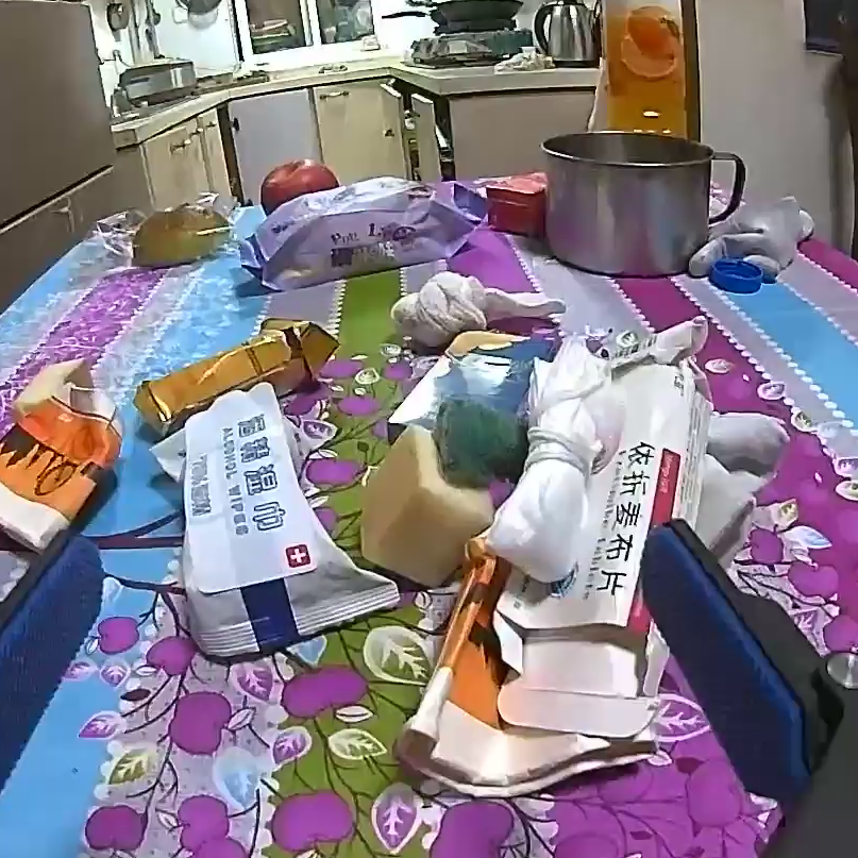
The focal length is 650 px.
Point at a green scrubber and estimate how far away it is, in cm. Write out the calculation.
Position in the image: (481, 439)
Edge pixels: (480, 402), (480, 487)
Size in pixels = 487 - 402 = 85 px
Actual size ≈ 3.0 cm
Distance from the camera = focal length * actual size / size in pixels = 650 * 3.0 / 85 = 22.9 cm
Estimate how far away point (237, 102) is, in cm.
290.8
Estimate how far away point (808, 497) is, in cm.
23.7
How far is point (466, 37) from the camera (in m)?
2.047
